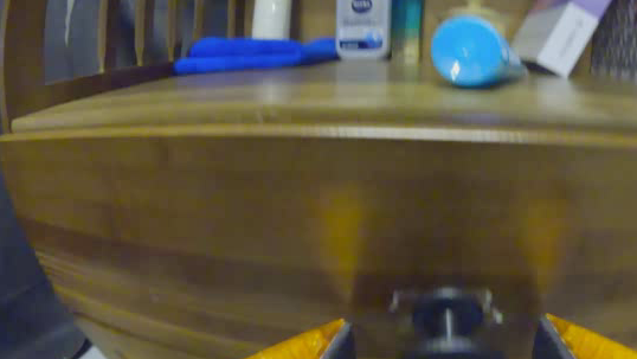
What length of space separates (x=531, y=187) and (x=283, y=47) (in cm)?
28.4

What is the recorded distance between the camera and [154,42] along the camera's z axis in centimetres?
32.4

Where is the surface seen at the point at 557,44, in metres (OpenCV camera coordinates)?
(0.176, -0.124, 0.234)

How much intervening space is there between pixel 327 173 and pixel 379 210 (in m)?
0.021

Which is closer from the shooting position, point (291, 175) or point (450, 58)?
point (291, 175)

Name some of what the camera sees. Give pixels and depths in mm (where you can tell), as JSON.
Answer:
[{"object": "blue cloth", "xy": [249, 53], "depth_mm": 335}, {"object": "teal bottle", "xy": [407, 7], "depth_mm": 388}, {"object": "dark round knob", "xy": [446, 354]}, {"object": "wooden countertop", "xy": [433, 106]}]

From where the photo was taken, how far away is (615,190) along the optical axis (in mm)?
92

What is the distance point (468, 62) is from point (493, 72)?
1.2cm

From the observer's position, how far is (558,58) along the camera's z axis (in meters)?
0.237

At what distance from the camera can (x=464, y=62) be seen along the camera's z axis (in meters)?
0.140

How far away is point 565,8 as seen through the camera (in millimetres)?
224

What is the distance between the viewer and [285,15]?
1.358ft

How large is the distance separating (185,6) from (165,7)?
0.037m

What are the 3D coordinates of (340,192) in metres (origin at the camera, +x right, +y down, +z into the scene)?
(0.007, 0.005, 0.118)

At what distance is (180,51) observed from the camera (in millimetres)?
363

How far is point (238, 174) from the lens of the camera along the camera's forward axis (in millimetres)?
125

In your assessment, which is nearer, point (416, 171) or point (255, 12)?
point (416, 171)

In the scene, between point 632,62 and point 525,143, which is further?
point 632,62
